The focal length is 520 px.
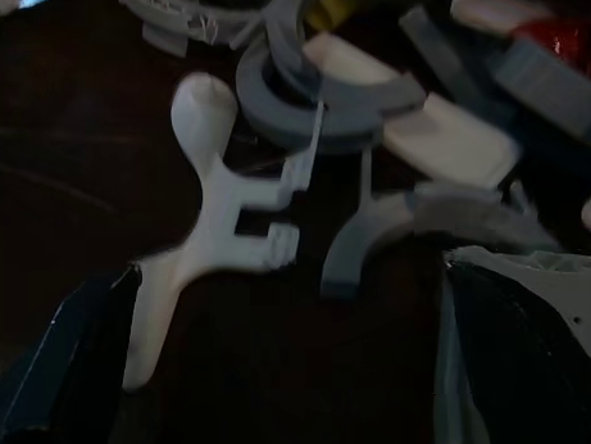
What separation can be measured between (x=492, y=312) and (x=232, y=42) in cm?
12.9

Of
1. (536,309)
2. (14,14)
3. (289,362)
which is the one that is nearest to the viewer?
(536,309)

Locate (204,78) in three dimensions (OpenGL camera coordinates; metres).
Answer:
(-0.030, 0.046, -0.166)

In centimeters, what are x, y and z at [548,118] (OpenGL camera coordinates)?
(6.1, 2.5, -13.1)

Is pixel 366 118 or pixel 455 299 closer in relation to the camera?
pixel 455 299

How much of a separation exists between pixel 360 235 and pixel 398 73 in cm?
7.2

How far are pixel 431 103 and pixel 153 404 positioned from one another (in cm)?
11.6

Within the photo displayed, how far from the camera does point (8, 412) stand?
62 millimetres

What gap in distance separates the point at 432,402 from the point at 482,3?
10.1 cm

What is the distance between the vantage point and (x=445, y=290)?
115 mm

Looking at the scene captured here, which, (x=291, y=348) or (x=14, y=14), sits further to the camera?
(x=14, y=14)

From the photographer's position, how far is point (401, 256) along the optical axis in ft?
0.457

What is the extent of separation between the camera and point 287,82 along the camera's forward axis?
16.4 centimetres

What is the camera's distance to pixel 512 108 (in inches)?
5.76

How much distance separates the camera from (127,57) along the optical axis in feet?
0.630

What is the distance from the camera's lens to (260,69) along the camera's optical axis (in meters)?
0.171

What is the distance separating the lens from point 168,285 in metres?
0.129

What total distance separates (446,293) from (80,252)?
92mm

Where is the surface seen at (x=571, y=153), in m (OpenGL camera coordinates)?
(0.069, 0.017, -0.136)

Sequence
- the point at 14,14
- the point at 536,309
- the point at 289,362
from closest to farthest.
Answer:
1. the point at 536,309
2. the point at 289,362
3. the point at 14,14

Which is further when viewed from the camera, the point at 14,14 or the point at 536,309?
the point at 14,14

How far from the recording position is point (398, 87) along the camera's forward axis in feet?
0.520

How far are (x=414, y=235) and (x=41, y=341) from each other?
9.7 cm
